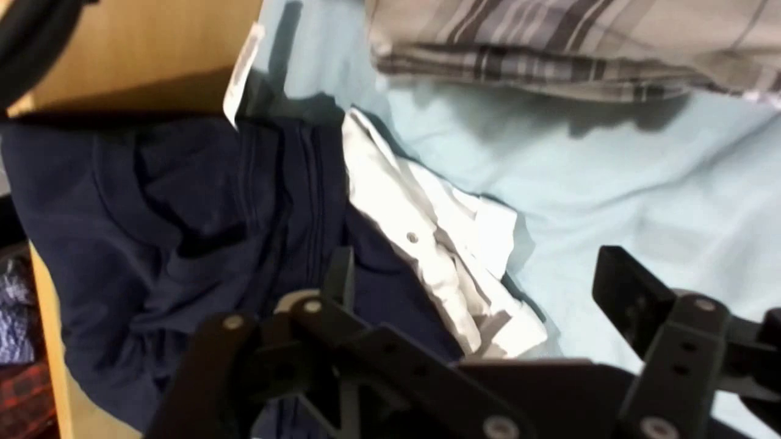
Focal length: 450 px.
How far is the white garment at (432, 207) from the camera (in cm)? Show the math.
True span ≈ 20.8 cm
Opposite edges: (360, 112), (537, 344)
Apparent span = √((537 - 360)² + (344 - 112)²) = 292 px
Depth = focal length · true span / apparent span = 450 · 20.8 / 292 = 32.1 cm
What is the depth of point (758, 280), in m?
0.259
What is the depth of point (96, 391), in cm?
30.5
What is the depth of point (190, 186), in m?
0.258
